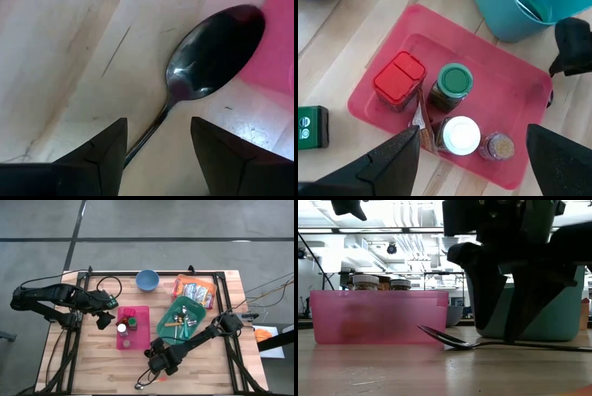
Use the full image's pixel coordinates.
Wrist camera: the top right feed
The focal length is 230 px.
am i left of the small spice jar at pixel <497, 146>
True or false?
true
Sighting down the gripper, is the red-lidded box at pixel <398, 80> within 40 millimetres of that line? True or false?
false
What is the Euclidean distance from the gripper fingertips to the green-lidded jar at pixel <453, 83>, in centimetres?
roughly 16.5 centimetres
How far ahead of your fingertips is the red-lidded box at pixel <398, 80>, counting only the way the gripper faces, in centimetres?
roughly 17.6 centimetres
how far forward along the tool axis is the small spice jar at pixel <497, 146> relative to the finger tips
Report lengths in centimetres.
roughly 17.8 centimetres
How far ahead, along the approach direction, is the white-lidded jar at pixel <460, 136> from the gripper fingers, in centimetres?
roughly 13.0 centimetres
